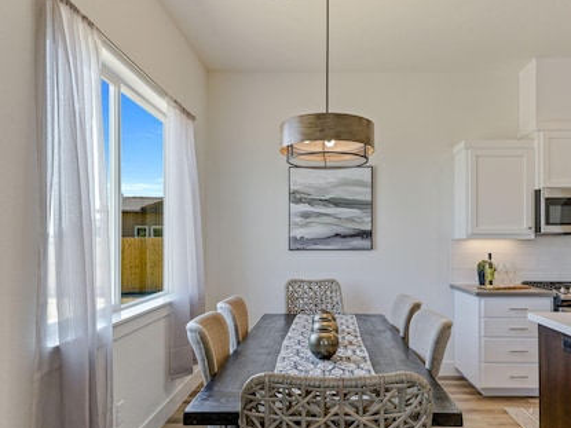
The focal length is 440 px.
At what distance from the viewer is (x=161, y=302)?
3.18 m

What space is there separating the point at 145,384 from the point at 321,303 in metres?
1.54

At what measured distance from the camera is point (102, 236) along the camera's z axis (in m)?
2.17

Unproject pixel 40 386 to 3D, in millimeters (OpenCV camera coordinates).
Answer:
(-941, 669, 1722)

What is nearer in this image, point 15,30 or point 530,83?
point 15,30

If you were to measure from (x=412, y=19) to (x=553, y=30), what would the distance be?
3.77ft

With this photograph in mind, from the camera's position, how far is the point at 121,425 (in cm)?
250

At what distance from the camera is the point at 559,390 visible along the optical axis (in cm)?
207

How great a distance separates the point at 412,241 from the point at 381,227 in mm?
323

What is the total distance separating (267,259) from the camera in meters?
4.24

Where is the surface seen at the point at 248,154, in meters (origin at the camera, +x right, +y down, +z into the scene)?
(-0.35, -0.56, 4.33)

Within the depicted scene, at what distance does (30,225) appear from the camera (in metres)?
1.74

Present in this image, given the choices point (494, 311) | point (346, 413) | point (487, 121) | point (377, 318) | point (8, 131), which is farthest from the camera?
point (487, 121)

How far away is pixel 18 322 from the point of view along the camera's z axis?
1.66 m

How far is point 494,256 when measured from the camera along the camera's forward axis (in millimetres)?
3979

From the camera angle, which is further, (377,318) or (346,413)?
(377,318)

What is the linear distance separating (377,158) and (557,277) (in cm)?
203

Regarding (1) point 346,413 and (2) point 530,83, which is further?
(2) point 530,83

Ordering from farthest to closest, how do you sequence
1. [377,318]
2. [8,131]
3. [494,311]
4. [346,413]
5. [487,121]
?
[487,121], [494,311], [377,318], [8,131], [346,413]

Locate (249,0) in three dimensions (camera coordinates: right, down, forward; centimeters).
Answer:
(-23, -143, 309)

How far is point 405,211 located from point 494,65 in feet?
5.10

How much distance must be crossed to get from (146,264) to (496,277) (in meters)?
3.06

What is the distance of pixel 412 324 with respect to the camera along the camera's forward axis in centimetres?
233
